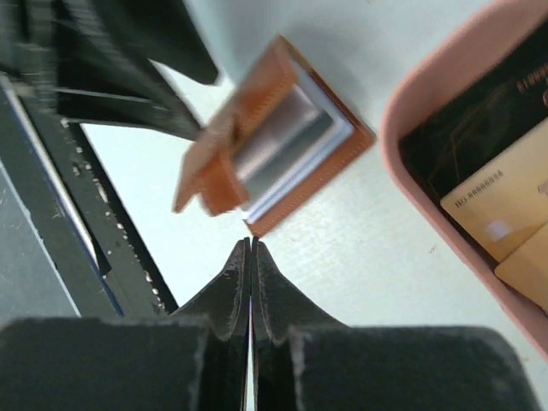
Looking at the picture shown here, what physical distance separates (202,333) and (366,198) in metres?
0.20

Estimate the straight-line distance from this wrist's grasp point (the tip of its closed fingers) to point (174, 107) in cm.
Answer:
9.0

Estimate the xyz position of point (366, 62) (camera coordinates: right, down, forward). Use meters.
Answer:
(0.052, -0.080, 0.210)

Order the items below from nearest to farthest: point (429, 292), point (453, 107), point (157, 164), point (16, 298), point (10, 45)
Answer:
point (10, 45), point (453, 107), point (429, 292), point (157, 164), point (16, 298)

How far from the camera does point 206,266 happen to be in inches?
11.61

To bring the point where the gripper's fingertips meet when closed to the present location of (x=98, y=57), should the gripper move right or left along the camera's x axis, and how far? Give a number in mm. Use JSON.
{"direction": "left", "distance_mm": 70}

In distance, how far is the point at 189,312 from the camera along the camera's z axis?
0.256 ft

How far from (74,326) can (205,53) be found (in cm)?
21.3

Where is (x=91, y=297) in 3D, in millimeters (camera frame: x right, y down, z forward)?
(-185, 93, 362)

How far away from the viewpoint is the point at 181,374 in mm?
30

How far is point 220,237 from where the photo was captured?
0.28 m

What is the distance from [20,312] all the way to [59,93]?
383 millimetres

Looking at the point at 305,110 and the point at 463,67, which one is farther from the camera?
the point at 305,110

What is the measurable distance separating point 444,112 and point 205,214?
177 millimetres

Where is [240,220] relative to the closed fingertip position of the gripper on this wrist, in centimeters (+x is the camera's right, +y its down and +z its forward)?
(-1.6, -0.6, 12.2)

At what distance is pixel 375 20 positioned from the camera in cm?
20.4

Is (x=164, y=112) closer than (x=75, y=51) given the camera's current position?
No

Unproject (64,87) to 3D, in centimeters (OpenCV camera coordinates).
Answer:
(-9.8, -5.5, 16.7)

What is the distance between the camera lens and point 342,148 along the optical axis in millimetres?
225

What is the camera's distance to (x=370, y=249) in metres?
0.23

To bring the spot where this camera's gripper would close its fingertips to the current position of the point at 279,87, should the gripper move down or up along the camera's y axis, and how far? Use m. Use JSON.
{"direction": "up", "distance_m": 0.072}

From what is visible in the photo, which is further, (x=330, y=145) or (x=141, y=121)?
(x=330, y=145)

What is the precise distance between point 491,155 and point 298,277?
0.14 meters

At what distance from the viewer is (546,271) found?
0.595ft

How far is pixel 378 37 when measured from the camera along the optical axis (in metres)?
0.20

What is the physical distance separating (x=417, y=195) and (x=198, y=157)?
0.11 m

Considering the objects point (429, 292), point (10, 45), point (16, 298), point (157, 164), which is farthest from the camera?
point (16, 298)
